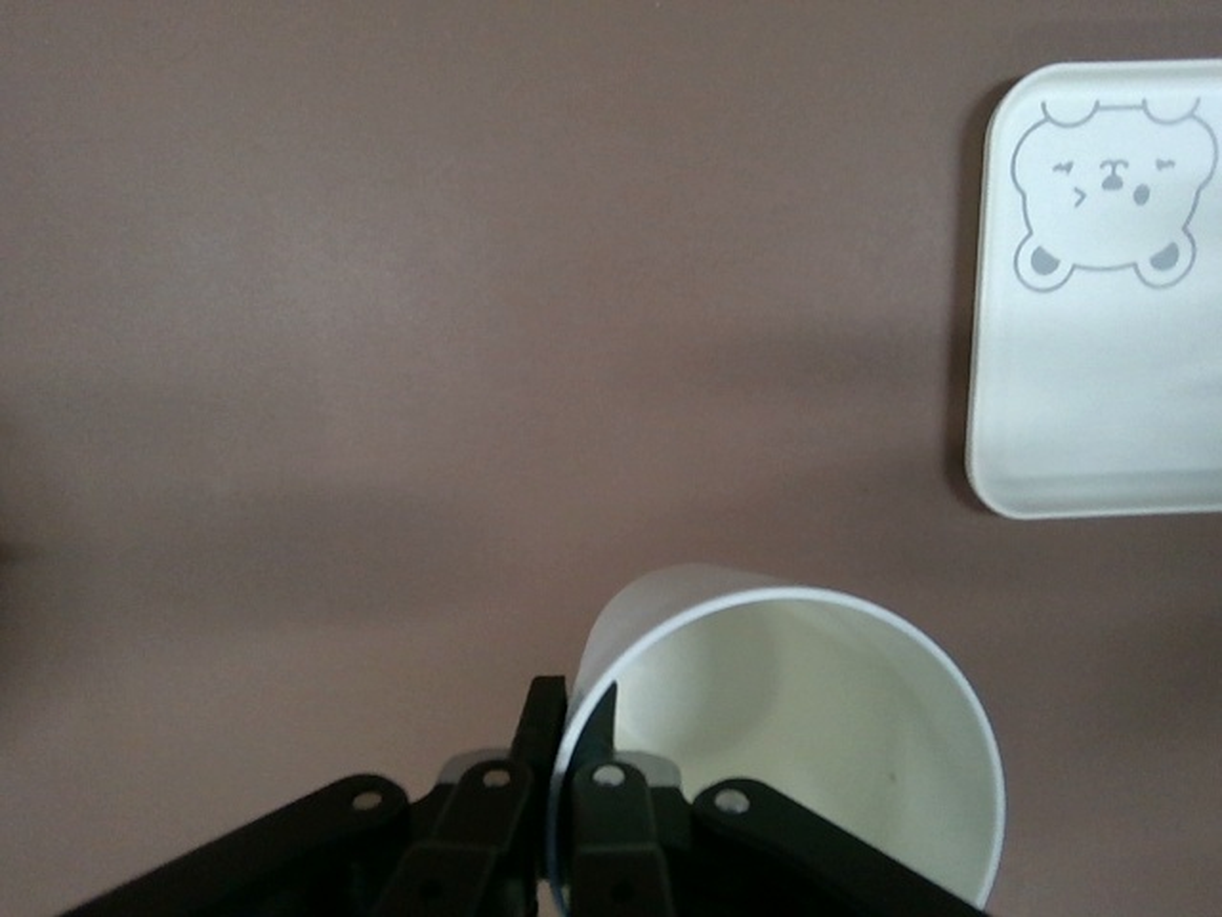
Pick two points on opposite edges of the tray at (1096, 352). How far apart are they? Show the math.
Actual size ≈ 22.2 cm
Edges: (1094, 63), (1094, 514)
Apparent size = 514 − 63 = 451 px
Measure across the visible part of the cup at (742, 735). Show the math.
Actual size ≈ 8.0 cm
Edges: (561, 739), (991, 731)
Apparent size = √((991 − 561)² + (739 − 731)²) = 430 px
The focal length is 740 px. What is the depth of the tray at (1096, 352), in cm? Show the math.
Depth = focal length × actual size / apparent size = 740 × 22.2 / 451 = 36.4 cm
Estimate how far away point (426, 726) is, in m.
0.414
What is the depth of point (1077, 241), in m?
0.370
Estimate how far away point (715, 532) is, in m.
0.397
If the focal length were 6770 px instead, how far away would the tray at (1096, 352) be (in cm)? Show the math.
Depth = focal length × actual size / apparent size = 6770 × 22.2 / 451 = 333.2 cm
